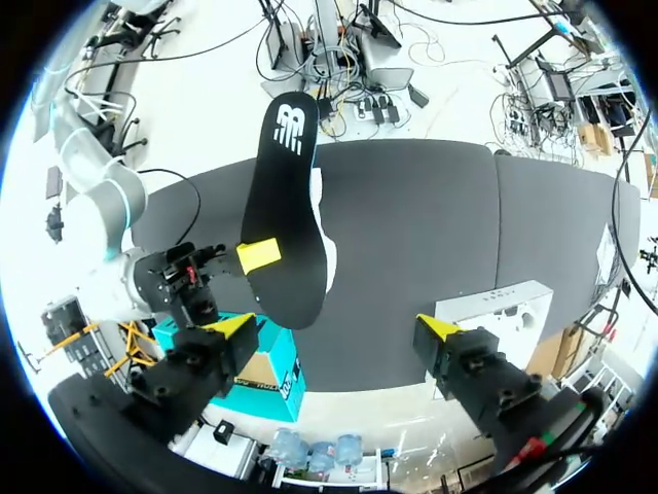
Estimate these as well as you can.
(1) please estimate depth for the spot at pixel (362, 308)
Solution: Around 0.516m.
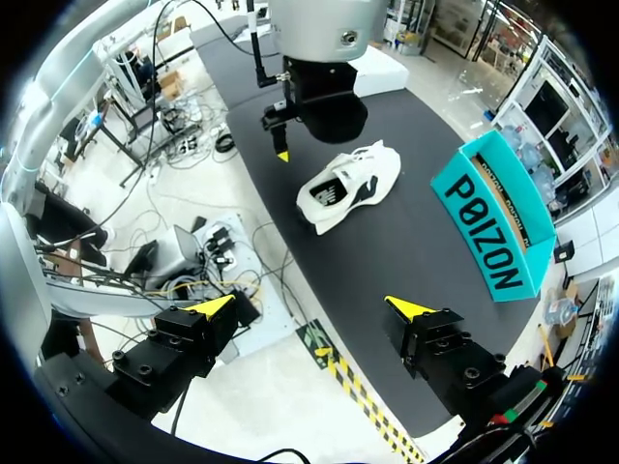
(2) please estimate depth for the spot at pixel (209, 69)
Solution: Around 0.740m.
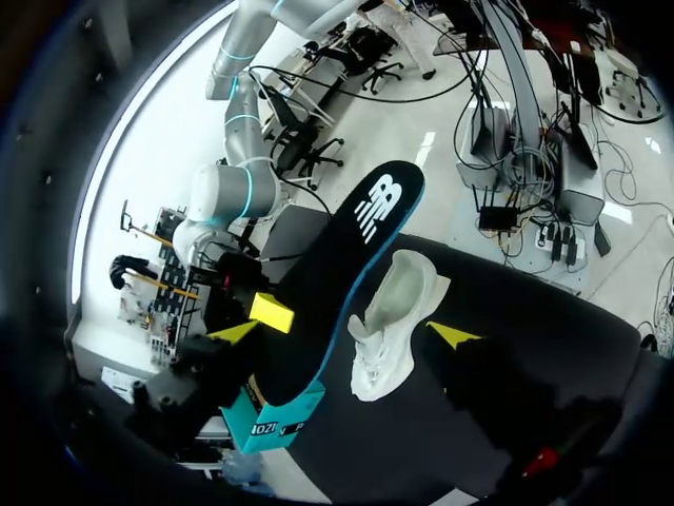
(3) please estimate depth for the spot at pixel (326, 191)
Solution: Around 2.199m.
